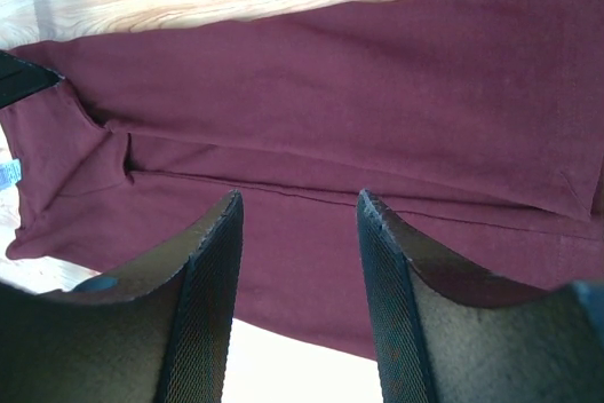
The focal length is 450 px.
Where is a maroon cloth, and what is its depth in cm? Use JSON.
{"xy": [458, 101], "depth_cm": 24.2}
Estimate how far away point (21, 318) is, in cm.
3.8
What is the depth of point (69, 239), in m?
0.497
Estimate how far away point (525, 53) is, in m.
0.218
